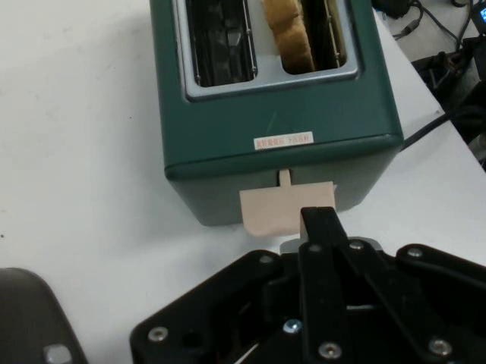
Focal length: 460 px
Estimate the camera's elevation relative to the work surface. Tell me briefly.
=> The camera is 0.378 m above the work surface.
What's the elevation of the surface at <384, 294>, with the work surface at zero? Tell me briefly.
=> The surface at <384, 294> is 0.258 m above the work surface.
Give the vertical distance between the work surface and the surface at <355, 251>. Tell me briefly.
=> Relative to the work surface, the height of the surface at <355, 251> is 0.233 m.
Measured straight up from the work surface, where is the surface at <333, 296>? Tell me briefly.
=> Relative to the work surface, the height of the surface at <333, 296> is 0.260 m.
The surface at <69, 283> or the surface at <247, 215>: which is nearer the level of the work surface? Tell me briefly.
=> The one that's lower is the surface at <69, 283>.
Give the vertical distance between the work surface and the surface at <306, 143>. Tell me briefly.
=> The surface at <306, 143> is 0.159 m above the work surface.
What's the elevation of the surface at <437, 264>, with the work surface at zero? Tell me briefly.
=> Measured up from the work surface, the surface at <437, 264> is at 0.234 m.
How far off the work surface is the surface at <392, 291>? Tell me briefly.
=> Relative to the work surface, the height of the surface at <392, 291> is 0.257 m.
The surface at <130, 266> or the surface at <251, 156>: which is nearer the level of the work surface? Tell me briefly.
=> The one that's lower is the surface at <130, 266>.
